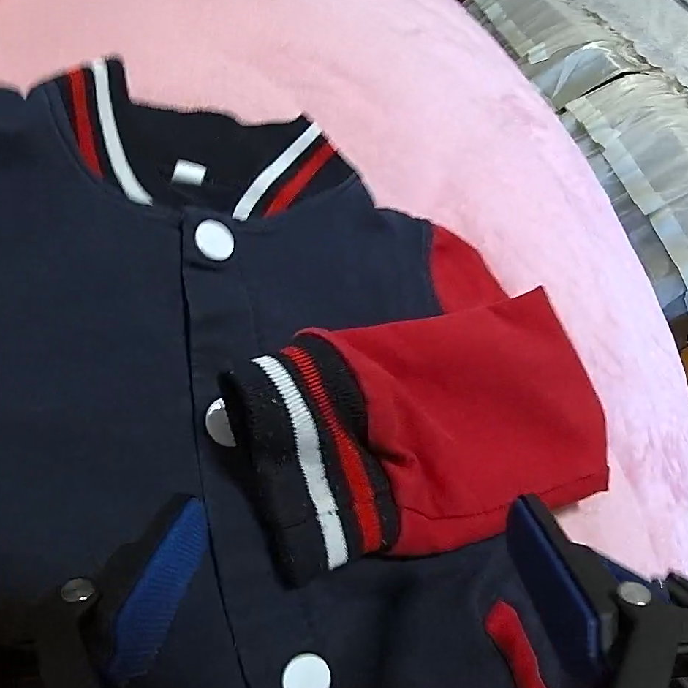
Q1. Would the navy varsity jacket located at <123, 305> have to shift to the right or to the left to be centred horizontally in the shot?
A1. Right.

Q2. From the camera's view, to reach the striped cuff located at <294, 404>, which way must the navy varsity jacket located at <123, 305> travel horizontally?
A2. Right.

